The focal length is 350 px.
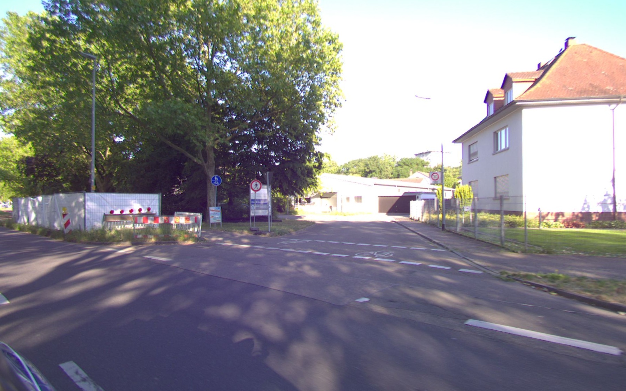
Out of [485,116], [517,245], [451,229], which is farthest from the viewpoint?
[485,116]

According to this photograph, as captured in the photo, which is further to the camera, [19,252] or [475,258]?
[19,252]

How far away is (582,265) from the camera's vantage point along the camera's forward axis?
24.6ft

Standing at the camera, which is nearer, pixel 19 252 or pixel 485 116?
pixel 19 252

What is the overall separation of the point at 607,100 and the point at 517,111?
14.5 ft

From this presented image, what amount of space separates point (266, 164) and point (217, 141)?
474 centimetres

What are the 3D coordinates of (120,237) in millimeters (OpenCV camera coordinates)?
(-7828, 1675, 13873)

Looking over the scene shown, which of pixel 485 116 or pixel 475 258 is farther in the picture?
pixel 485 116

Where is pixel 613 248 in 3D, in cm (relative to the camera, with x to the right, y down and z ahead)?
(768, 132, 912)

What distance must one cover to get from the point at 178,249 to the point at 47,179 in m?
54.2

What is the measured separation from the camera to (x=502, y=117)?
23056 millimetres

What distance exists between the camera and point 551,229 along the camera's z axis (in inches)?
618

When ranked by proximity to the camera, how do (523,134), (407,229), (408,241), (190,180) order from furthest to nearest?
(190,180) > (523,134) > (407,229) > (408,241)

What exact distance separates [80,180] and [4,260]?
128 feet

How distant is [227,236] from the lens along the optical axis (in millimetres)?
15733

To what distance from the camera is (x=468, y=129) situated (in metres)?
27.7

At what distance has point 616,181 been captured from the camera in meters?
19.7

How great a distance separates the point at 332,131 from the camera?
882 inches

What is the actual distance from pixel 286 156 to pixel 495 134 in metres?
14.9

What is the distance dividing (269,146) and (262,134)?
1392 mm

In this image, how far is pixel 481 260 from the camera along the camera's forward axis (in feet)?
28.1

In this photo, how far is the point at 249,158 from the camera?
28.5 metres

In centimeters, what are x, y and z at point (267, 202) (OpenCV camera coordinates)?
(-221, 34, 1684)
